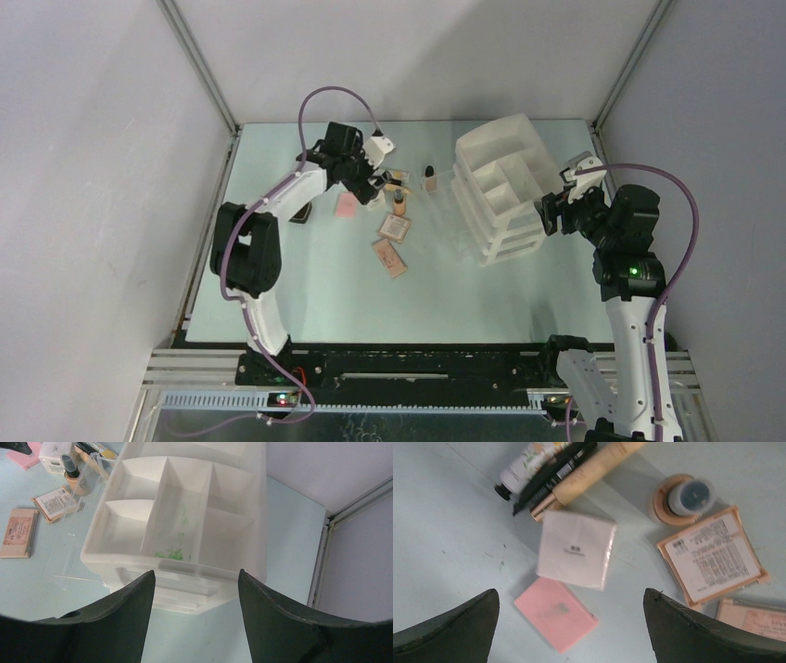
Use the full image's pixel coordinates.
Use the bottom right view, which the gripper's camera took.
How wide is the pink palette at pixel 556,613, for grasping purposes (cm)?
Approx. 7.4 centimetres
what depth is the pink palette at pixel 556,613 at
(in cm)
Approx. 25.0 centimetres
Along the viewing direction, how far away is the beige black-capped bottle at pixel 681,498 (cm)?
Approx. 13.3 centimetres
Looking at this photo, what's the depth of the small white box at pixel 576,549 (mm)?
Approx. 196 millimetres
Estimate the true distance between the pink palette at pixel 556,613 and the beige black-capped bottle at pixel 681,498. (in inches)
Approx. 6.4 inches
